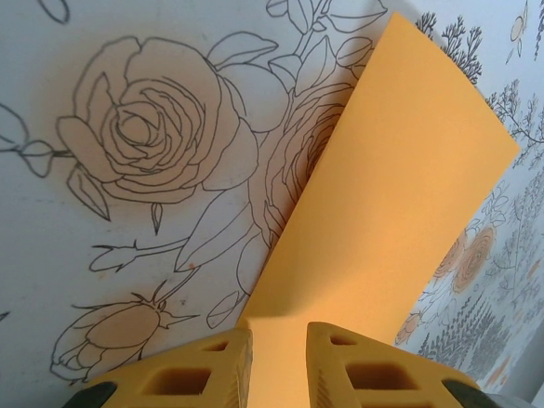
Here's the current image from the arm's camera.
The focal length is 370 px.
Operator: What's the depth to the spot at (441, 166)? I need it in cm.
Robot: Somewhere near 12.0 cm.
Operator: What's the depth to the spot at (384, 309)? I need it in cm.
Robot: Somewhere near 13.7 cm.
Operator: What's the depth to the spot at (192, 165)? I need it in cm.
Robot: Somewhere near 6.4 cm.
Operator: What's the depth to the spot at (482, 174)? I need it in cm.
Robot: Somewhere near 14.6 cm.
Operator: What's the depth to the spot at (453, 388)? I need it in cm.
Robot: Somewhere near 6.1 cm.
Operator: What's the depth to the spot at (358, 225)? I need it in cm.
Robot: Somewhere near 10.3 cm.
